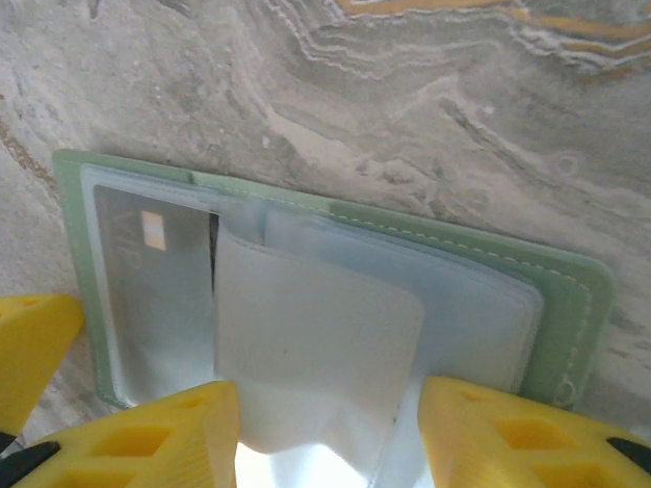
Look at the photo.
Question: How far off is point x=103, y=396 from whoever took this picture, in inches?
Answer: 6.6 in

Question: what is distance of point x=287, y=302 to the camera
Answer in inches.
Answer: 4.0 in

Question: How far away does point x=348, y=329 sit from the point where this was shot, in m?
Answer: 0.095 m

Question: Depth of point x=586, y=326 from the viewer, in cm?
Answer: 7.6 cm

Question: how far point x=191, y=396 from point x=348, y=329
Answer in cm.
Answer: 3.7 cm

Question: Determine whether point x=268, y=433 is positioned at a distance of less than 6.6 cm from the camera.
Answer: nope

